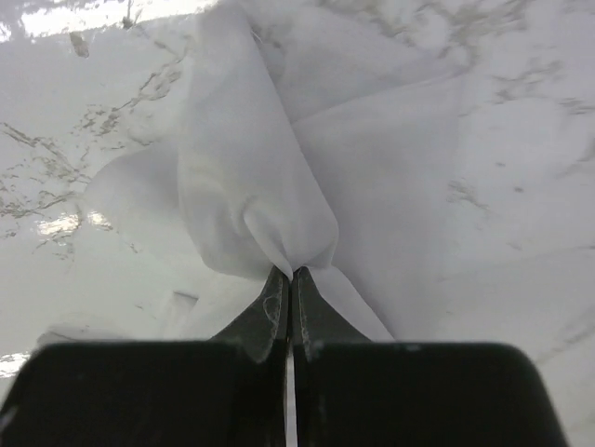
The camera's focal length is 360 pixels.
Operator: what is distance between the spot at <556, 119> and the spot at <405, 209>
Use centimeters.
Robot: About 10.5 centimeters, straight-line.
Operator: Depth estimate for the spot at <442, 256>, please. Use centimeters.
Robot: It's about 23.5 centimeters away.
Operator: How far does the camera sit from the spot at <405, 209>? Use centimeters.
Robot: About 22.0 centimeters.
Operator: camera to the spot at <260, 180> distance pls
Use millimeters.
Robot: Roughly 142 millimeters from the viewpoint.
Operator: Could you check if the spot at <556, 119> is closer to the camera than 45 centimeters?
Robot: Yes
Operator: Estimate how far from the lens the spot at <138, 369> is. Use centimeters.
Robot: It's about 3.2 centimeters away.
